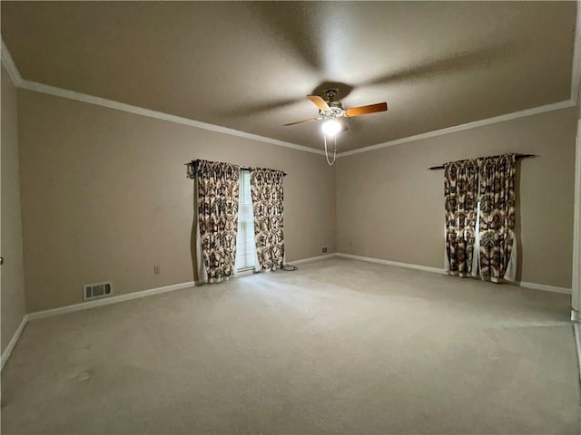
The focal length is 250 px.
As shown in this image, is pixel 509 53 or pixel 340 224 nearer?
pixel 509 53

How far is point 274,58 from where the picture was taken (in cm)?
234

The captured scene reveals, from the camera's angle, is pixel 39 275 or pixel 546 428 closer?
pixel 546 428

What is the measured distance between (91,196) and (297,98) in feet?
9.24

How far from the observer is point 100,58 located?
2334 mm

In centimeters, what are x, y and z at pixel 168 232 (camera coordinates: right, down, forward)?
(-180, 22, 376)

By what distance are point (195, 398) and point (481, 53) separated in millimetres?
3550

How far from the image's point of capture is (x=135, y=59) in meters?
2.36

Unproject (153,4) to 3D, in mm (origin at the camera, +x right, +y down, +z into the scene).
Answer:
(-928, -1446, 1731)

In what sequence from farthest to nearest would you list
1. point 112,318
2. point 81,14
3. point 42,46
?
point 112,318 → point 42,46 → point 81,14

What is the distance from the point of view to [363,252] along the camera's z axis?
5816mm

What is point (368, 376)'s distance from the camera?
1783 mm

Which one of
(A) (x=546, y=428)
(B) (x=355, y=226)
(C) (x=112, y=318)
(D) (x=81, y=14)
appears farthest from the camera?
(B) (x=355, y=226)

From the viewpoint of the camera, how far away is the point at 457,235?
4.27 meters

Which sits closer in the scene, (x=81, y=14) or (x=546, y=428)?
(x=546, y=428)

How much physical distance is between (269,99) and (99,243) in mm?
2787

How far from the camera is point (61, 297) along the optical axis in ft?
9.61

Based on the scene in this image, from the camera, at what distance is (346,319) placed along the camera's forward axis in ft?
8.93

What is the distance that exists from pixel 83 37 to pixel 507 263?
563 centimetres

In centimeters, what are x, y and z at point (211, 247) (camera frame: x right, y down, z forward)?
(-125, 48, 405)

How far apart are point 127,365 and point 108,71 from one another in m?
2.73

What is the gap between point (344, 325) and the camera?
257cm

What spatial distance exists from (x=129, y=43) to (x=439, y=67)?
9.35 feet
